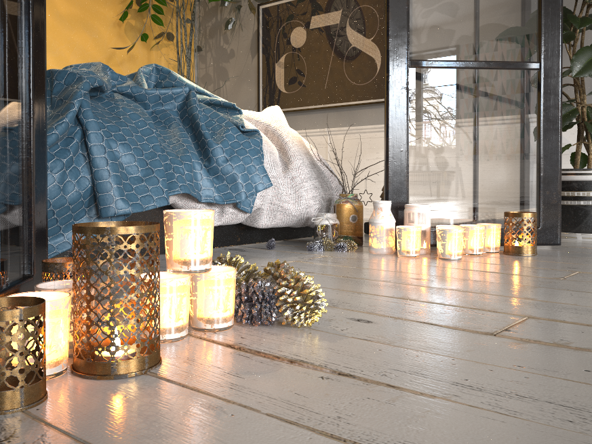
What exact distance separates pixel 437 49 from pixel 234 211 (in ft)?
3.01

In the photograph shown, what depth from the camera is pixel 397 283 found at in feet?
4.70

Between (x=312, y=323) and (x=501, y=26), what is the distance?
155 cm

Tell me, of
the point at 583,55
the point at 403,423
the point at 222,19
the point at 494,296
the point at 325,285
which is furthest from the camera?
the point at 222,19

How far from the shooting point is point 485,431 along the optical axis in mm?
591

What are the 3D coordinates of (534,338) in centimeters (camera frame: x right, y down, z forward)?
(37, 18, 94)

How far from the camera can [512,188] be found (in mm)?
2150

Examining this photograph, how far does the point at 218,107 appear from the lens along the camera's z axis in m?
2.36

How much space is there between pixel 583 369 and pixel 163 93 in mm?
1655

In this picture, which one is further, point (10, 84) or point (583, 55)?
point (583, 55)

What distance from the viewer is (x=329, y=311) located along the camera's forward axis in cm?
112

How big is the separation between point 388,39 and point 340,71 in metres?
1.84

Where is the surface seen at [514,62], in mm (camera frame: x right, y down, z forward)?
(781, -570, 2113)

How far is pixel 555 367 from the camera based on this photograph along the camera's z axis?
79cm

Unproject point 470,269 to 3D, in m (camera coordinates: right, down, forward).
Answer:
(0.48, 0.13, 1.66)

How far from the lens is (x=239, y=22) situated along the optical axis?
14.7ft

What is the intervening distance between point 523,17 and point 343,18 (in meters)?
1.89

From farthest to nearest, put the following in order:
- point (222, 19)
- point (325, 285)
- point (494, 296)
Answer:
point (222, 19) → point (325, 285) → point (494, 296)

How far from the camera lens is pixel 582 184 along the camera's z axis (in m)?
2.43

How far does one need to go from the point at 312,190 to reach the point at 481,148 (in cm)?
63

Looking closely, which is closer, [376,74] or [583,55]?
[583,55]

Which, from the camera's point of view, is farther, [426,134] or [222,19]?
[222,19]

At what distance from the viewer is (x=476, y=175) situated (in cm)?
214
